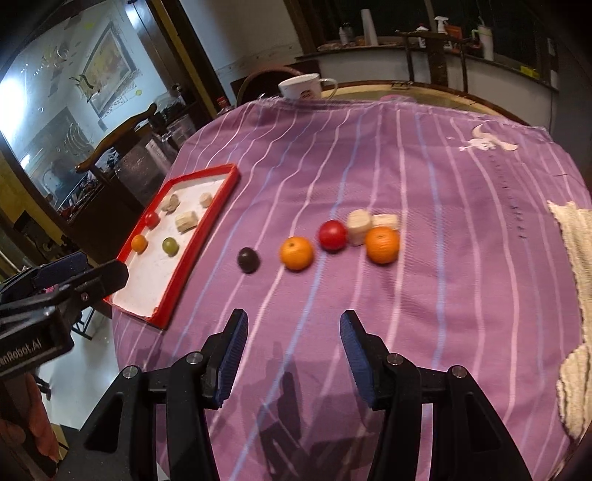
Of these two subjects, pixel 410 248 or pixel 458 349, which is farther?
pixel 410 248

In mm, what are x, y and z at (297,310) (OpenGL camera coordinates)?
(5, -53, -215)

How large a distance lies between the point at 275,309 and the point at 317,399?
0.097 metres

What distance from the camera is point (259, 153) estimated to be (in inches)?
16.16

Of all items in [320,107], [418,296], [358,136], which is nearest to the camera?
[418,296]

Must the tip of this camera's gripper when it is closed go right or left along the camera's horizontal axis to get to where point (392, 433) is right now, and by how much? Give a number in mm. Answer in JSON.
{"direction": "right", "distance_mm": 26}

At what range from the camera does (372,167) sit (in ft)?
0.968

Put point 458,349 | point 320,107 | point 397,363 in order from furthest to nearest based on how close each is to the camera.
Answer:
point 320,107 > point 458,349 > point 397,363

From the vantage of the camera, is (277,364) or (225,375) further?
(277,364)

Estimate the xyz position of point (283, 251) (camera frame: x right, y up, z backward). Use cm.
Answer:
(-0.9, 0.4, -23.2)

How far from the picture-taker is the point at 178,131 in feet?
1.813

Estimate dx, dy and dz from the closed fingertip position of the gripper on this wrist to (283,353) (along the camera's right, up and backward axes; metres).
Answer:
(-0.008, -0.053, -0.063)

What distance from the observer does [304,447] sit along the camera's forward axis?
0.136 metres

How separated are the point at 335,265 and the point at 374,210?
82 millimetres

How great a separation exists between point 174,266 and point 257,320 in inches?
6.73

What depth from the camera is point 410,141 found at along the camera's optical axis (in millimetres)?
322

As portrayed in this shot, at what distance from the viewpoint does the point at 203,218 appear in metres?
0.303

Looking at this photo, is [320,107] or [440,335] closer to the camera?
[440,335]

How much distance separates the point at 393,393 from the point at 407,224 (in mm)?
211

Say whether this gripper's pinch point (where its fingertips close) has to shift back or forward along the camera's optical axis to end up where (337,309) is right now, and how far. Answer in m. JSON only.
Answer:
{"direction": "forward", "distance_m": 0.073}

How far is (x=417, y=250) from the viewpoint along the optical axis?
209 millimetres

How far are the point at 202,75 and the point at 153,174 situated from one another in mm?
1223

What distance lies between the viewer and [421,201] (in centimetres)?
24.1

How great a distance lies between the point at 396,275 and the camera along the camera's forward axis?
0.202 meters

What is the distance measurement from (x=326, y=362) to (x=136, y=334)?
0.267 metres

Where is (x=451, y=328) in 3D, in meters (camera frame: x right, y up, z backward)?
(0.138, -0.063, -0.154)

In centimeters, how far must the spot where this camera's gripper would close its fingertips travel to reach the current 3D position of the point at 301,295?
9.4
